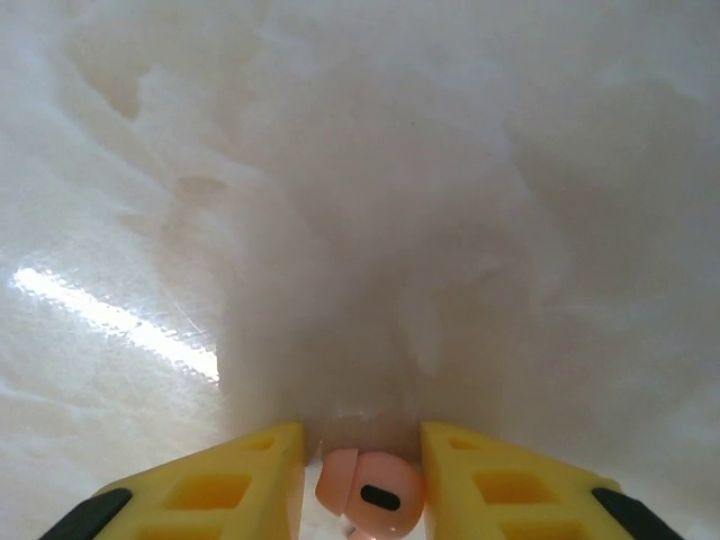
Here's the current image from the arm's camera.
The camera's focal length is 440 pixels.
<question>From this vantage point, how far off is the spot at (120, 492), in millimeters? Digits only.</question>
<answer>63</answer>
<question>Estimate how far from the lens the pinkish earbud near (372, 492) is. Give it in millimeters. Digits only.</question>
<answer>85</answer>
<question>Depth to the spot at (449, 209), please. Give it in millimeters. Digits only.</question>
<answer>77</answer>
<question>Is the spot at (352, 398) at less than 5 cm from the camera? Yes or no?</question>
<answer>No.</answer>
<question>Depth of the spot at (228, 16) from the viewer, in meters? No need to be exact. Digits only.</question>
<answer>0.07</answer>
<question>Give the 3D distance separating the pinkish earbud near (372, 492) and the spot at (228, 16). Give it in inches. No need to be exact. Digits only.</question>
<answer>3</answer>
